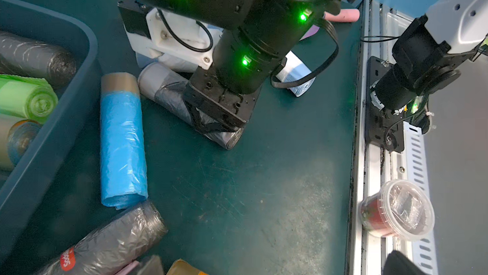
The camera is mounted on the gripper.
Prompt: If this image were projected onto a see-through screen, is the blue roll @ (122, 156) on the left or right for viewers behind the screen?
Response: Right

Prompt: Which way should the gripper drift, left or right, to bump into the green roll @ (11, 95)?
Response: Left

Prompt: In image pixel coordinates, with x growing rightward, does the blue roll @ (122, 156) have a larger x value than the green roll @ (11, 95)?
Response: Yes

Prompt: If a horizontal line swept up the image from its bottom edge, which would it touch first, the blue roll @ (122, 156) or the grey roll @ (22, 56)?
Response: The blue roll

